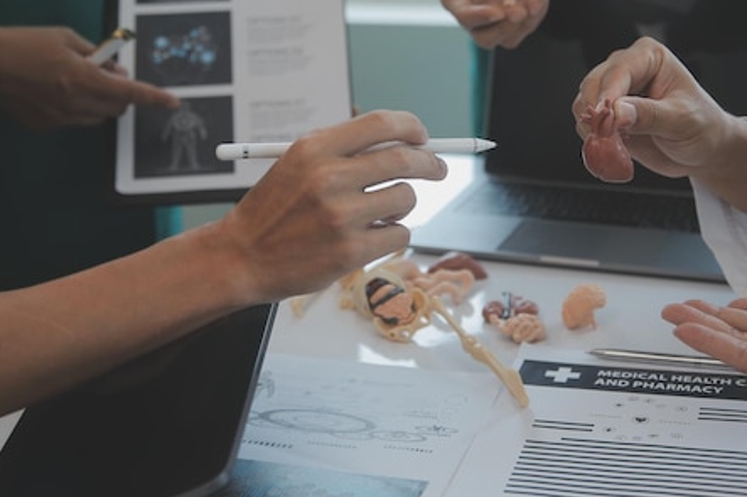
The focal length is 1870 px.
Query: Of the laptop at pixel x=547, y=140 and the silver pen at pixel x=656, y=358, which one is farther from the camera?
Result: Farther: the laptop
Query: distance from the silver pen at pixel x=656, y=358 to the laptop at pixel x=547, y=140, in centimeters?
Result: Somewhere around 41.7 cm.
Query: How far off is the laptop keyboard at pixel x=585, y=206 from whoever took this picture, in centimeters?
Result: Looks like 166.3 cm.
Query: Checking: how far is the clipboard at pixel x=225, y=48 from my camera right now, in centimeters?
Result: 166.0 cm from the camera.
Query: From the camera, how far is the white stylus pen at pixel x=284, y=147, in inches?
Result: 49.0 in from the camera.
